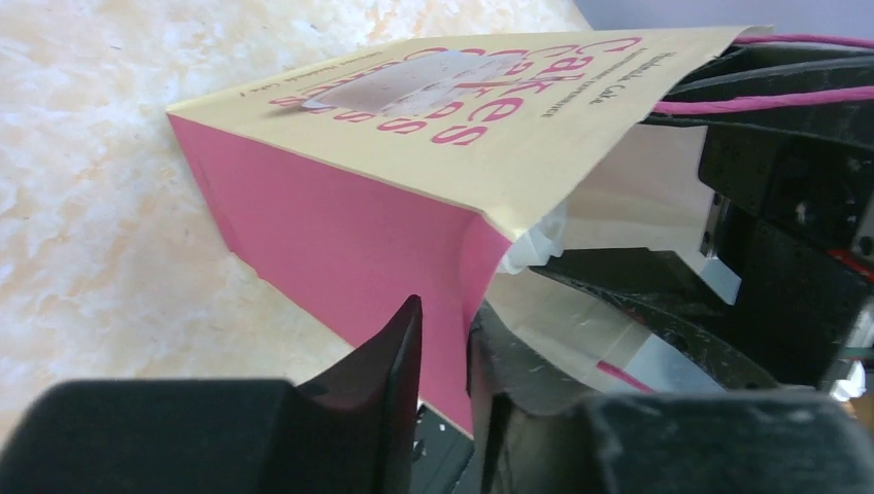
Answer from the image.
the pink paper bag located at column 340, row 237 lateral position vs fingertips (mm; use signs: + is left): +39
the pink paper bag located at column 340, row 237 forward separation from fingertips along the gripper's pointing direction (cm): 3.0
